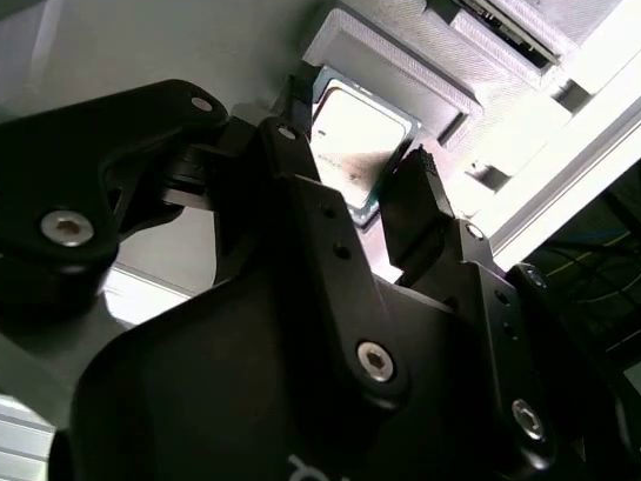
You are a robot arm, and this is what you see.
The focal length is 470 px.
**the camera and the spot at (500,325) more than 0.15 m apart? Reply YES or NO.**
NO

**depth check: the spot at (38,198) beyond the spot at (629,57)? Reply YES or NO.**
NO

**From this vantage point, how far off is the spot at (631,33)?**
Roughly 0.150 m from the viewpoint.

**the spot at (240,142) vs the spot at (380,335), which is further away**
The spot at (240,142) is further away.

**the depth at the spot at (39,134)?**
Depth: 0.081 m.

